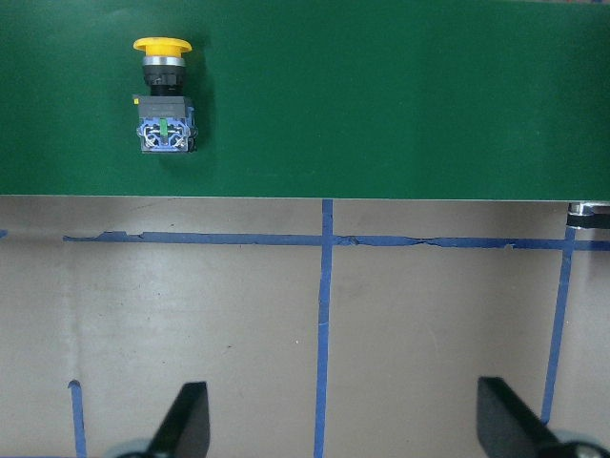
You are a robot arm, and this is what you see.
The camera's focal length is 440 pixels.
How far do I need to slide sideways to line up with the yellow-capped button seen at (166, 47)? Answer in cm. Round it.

11 centimetres left.

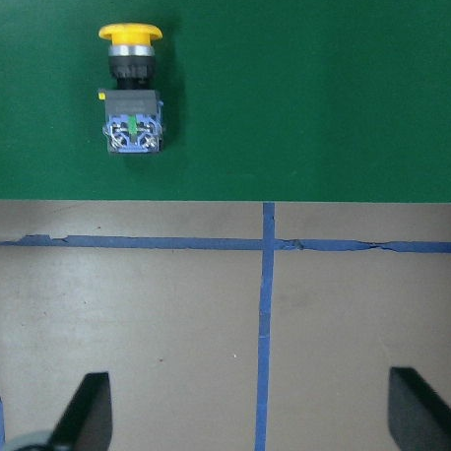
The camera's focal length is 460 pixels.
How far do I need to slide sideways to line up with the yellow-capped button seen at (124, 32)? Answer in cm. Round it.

7 centimetres left.

